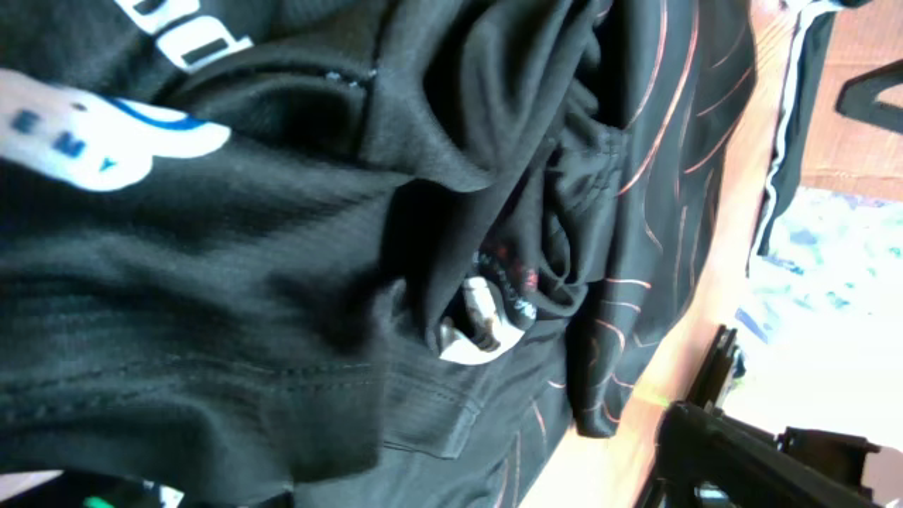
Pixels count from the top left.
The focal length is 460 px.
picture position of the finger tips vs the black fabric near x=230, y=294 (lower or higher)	lower
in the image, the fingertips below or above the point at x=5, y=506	above
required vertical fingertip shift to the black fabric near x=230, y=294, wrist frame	3 centimetres up
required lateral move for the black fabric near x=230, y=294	left
